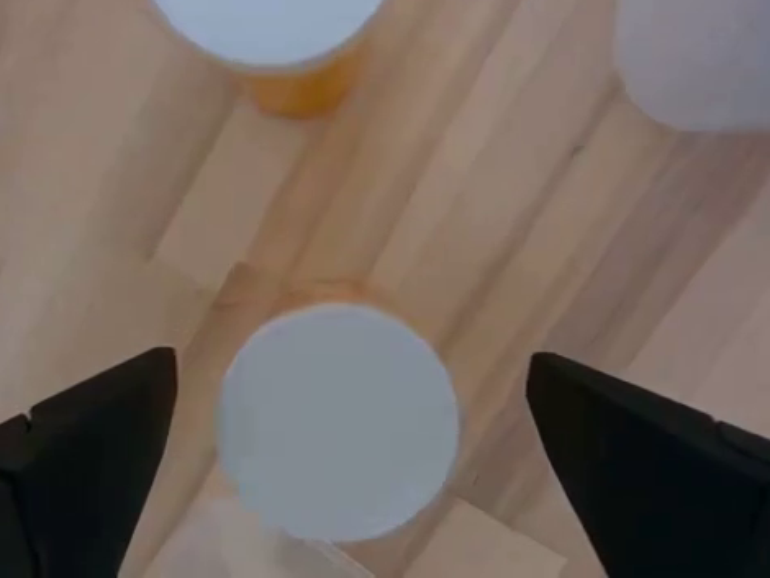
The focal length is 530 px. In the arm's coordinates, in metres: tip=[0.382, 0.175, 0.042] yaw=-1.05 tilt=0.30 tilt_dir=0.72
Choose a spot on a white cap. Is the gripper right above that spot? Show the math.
White cap: pixel (338, 418)
Spot straight below the gripper: (363, 380)
Gap right in the picture ≈ -0.005 m
Gap up in the picture ≈ -0.003 m
Picture right, in the arm's axes = (cos(yaw), sin(yaw)) = (cos(-1.05), sin(-1.05)) = (0.498, -0.867)
Picture up, in the arm's axes = (-sin(yaw), cos(yaw)) = (0.867, 0.498)
Move = gap right × picture right + gap up × picture up = -0.005 × (0.498, -0.867) + (-0.003) × (0.867, 0.498) = (-0.005, 0.003) m
New position = tip + move = (0.382, 0.175) + (-0.005, 0.003) = (0.377, 0.178) m
Length of the move = √((-0.005)² + 0.003²) = 0.006 m
Lined up (within 0.02 m)? 0.006 < 0.02, so yes
